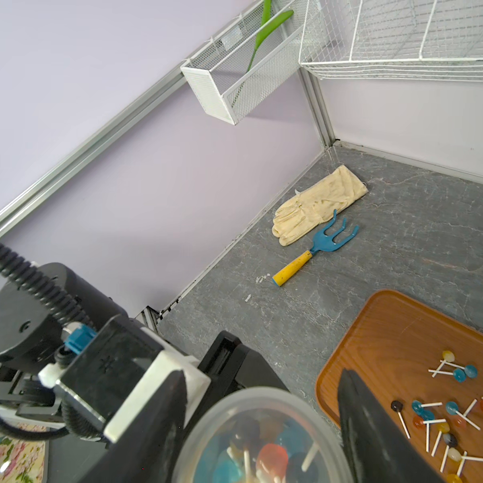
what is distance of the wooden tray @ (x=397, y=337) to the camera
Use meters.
0.435 meters.
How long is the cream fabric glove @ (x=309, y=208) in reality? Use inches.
9.6 inches.
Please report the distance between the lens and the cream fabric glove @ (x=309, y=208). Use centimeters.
68.9 centimeters.
